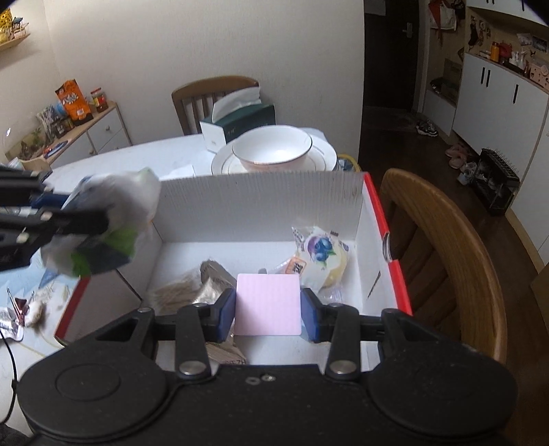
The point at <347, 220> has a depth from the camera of 12 inches.
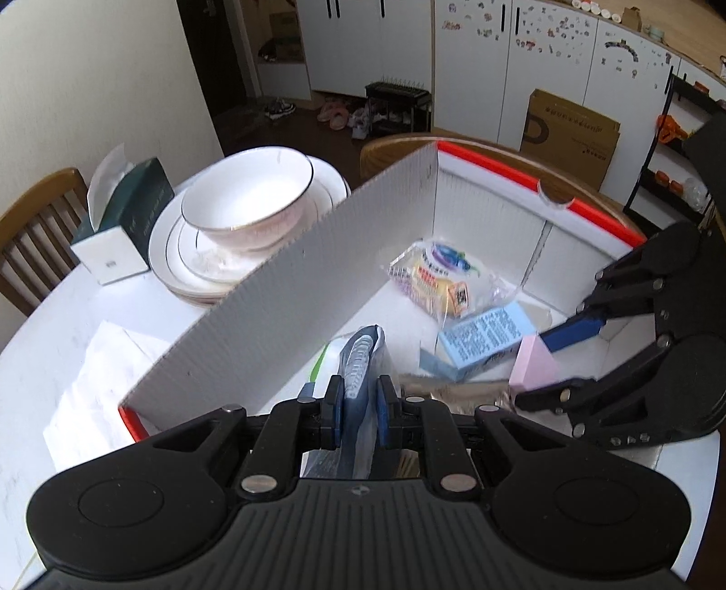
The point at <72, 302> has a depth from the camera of 13 inches.
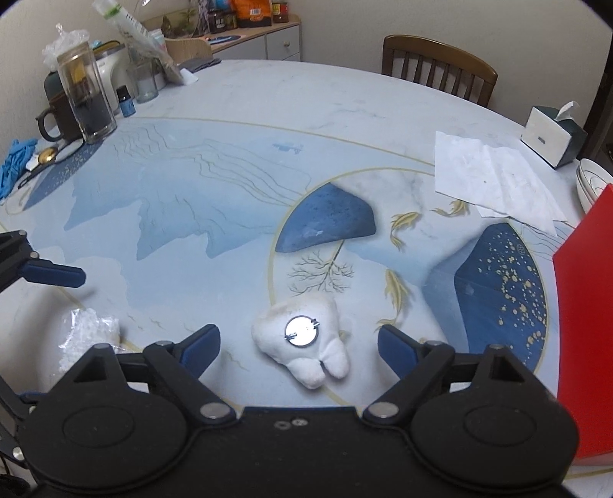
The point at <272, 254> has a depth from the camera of 9 inches.
